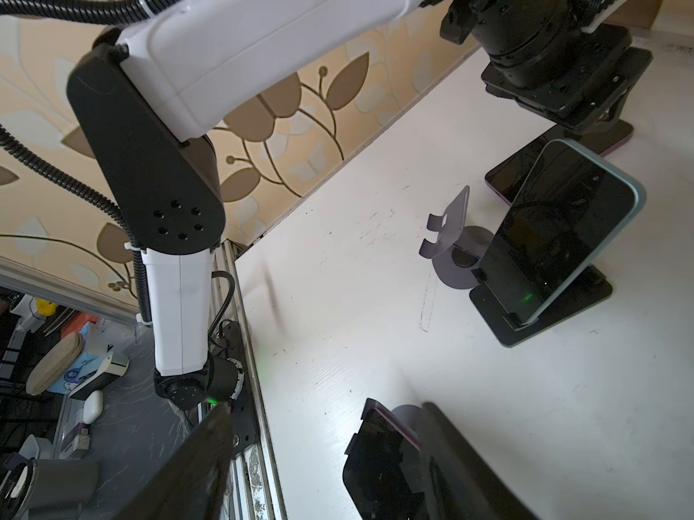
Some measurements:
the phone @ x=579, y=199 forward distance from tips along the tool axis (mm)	135
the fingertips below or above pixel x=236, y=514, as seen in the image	above
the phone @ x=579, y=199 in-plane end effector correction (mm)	right by 176, up by 29
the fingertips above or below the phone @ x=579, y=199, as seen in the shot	below
